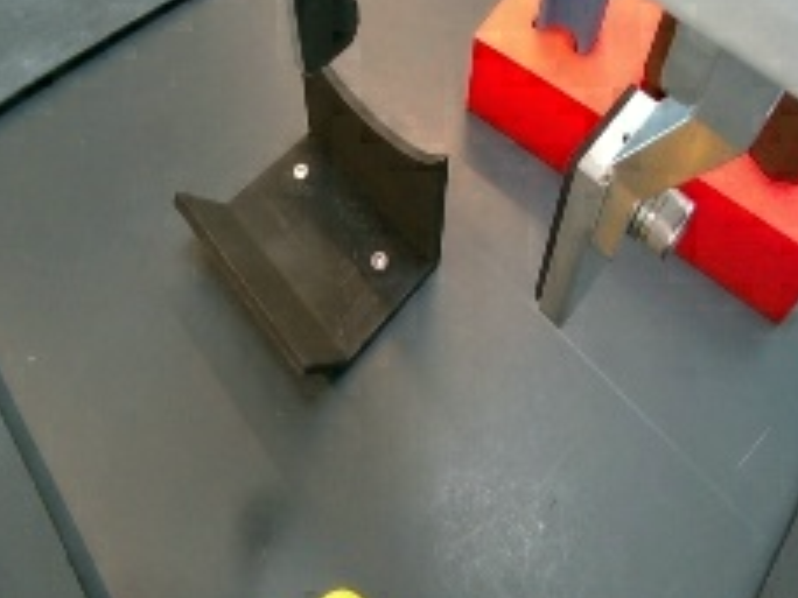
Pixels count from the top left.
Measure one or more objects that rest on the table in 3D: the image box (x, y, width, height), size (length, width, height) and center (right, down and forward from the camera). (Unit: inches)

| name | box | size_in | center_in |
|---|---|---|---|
| black metal bracket | [175, 70, 273, 304] | [4.6, 4.1, 2.4] | [-2.1, -1.6, 12.6] |

